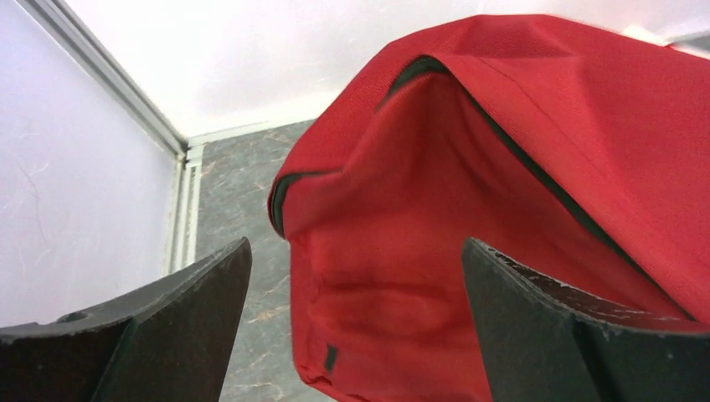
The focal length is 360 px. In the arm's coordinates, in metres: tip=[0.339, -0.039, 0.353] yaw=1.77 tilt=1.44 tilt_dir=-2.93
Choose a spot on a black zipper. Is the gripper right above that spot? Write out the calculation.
Black zipper: pixel (424, 64)
Where the gripper would land: (383, 322)
Offset right in the picture ~ 0.035 m
Offset up in the picture ~ 0.069 m
Picture right, in the arm's axes = (cos(yaw), sin(yaw)) = (cos(1.77), sin(1.77)) = (-0.198, 0.980)
Picture up, in the arm's axes = (-sin(yaw), cos(yaw)) = (-0.980, -0.198)
Move = offset right * picture right + offset up * picture up = 0.035 * (-0.198, 0.980) + 0.069 * (-0.980, -0.198) = (-0.075, 0.021) m
New position = tip + move = (0.339, -0.039) + (-0.075, 0.021) = (0.264, -0.018) m
Distance to move = sqrt((-0.075)**2 + 0.021**2) = 0.078 m
Lined up (within 0.02 m)? 0.078 >= 0.02, so no
